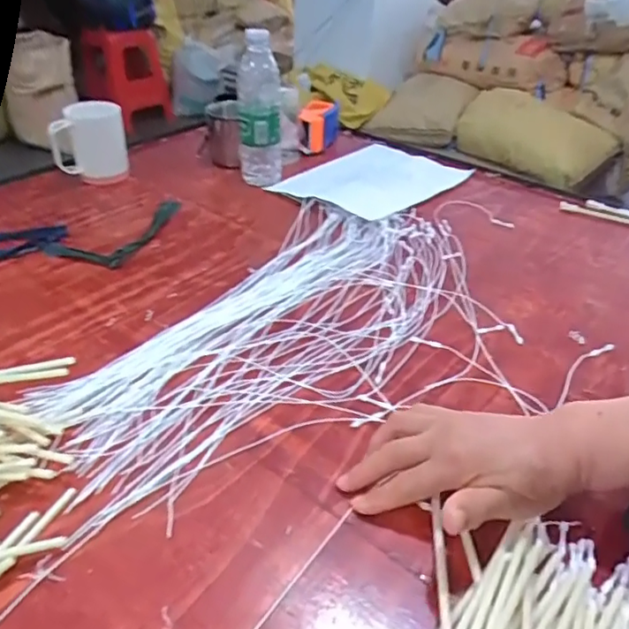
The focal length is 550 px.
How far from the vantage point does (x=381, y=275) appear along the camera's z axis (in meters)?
0.656

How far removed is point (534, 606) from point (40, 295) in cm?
55.3

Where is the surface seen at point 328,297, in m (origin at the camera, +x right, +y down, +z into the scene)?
(0.015, -0.019, 0.617)

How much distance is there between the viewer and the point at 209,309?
594 millimetres

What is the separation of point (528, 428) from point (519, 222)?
495 mm

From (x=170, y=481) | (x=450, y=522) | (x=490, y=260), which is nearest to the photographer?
(x=450, y=522)

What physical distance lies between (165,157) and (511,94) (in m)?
2.175

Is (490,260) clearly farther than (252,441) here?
Yes

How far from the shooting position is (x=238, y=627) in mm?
336

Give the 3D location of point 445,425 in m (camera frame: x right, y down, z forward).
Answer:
(0.091, 0.077, 0.384)

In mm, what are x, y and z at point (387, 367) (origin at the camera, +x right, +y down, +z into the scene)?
(70, 51, 532)

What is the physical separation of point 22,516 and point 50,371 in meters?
0.117

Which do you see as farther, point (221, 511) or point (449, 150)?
point (449, 150)

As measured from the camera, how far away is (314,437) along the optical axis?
0.456 meters

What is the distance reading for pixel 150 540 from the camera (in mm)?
379

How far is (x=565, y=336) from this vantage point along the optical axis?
56.9 centimetres

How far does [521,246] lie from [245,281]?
14.48 inches

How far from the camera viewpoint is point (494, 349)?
0.551 metres

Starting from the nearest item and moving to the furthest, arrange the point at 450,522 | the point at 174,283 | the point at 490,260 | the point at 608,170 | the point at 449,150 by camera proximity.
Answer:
the point at 450,522 < the point at 174,283 < the point at 490,260 < the point at 608,170 < the point at 449,150

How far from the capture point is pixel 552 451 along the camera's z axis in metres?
0.363

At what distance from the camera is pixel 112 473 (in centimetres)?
42.0

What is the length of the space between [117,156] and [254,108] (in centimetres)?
22.0
